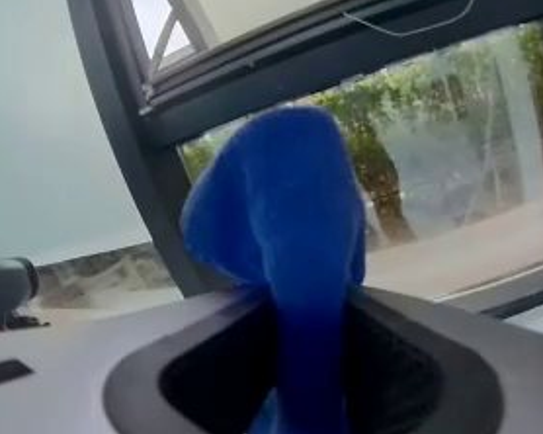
Q: Please report the distance between the lens and the surface at x=270, y=151.
A: Maybe 10.0 cm.
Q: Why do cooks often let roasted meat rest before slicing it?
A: Resting helps the meat keep more of its juices when it is cut.
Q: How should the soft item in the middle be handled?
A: Grip it gently by a fold and lift it slowly so it doesn't snag.
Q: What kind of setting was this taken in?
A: It looks like an indoor spot beside a dark-framed window.
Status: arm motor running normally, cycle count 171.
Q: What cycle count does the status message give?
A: 171 cycles
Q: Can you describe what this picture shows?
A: A soft blue piece of fabric is held upright in a dark opening in front of a window, with greenery visible through the glass.
